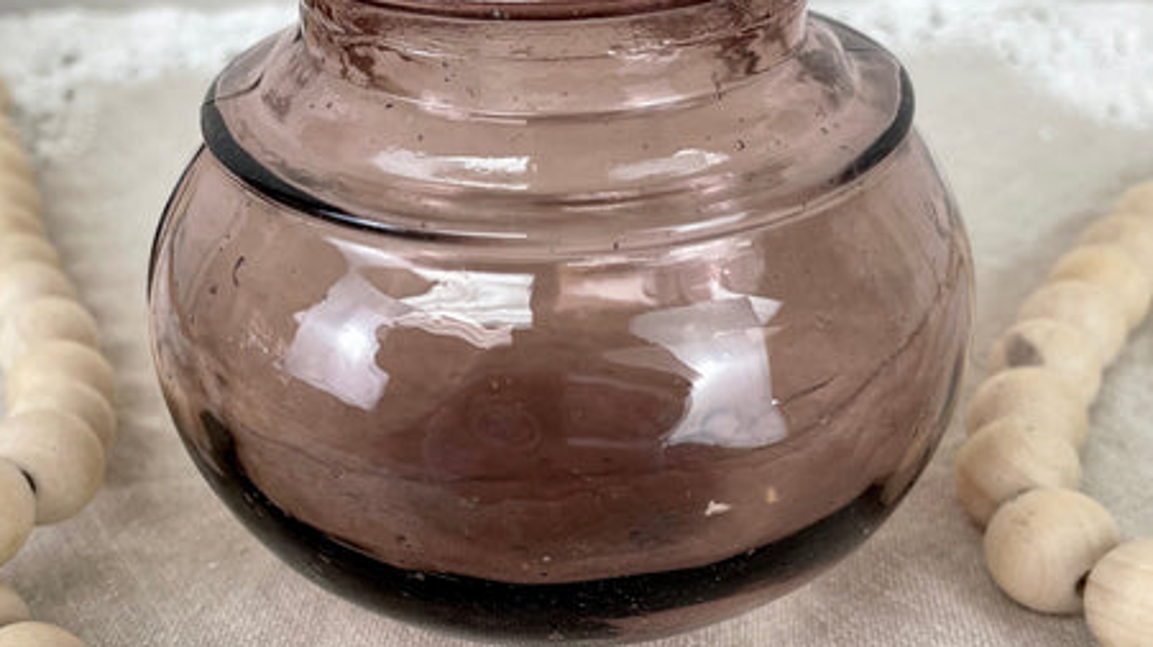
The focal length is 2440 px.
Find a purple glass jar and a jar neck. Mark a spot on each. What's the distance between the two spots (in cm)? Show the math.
Purple glass jar: pixel (558, 249), depth ≈ 25.5 cm
Jar neck: pixel (553, 52), depth ≈ 25.8 cm
Offset in the image plane ≈ 2.1 cm
Depth offset = 25.8 - 25.5 = 0.3 cm
Distance = √(offset in the image plane² + depth offset²) = √(2.1² + 0.3²) = 2.1 cm
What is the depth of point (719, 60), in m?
0.265
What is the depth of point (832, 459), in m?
0.268
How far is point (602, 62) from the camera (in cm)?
25.9
